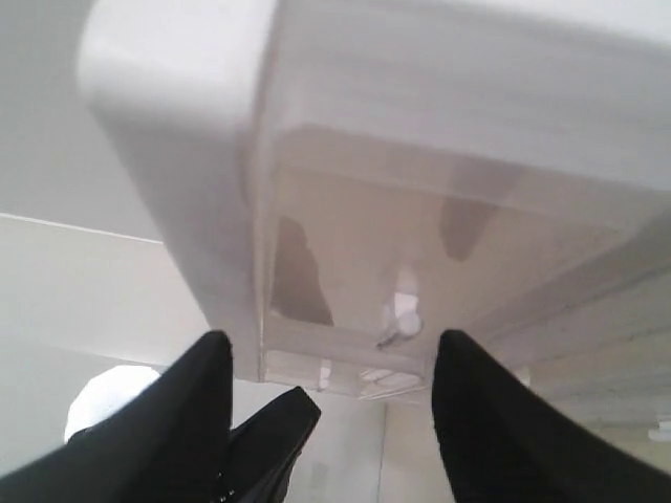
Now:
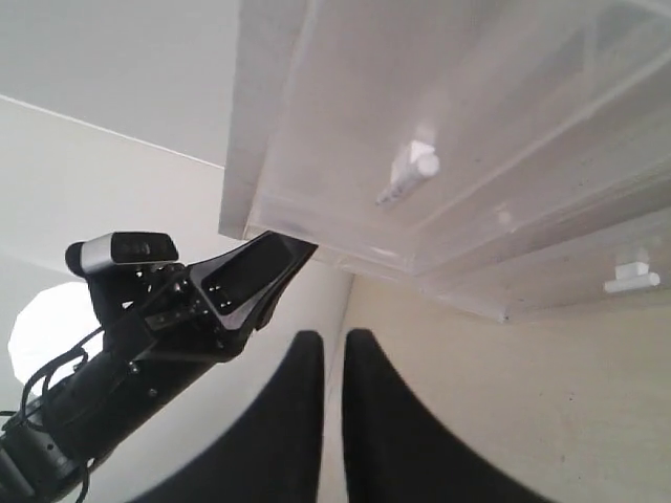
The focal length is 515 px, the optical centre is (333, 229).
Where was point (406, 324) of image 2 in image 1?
hidden
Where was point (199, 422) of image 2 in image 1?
out of view
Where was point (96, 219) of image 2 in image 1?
[129, 327]
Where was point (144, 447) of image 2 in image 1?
out of view
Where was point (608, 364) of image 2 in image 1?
out of view
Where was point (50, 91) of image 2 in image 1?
[75, 211]
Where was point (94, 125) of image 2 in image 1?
[120, 234]
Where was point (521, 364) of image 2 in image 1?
hidden
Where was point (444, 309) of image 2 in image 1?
hidden
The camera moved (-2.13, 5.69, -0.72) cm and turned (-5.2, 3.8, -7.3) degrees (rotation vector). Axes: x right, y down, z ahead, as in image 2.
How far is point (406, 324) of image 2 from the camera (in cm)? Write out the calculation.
Same point in image 1: hidden, so can't triangulate
Depth by eye ≈ 62.5 cm
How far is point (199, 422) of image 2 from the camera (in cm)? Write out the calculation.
Same point in image 1: out of view, so can't triangulate
Depth by eye ≈ 87.0 cm
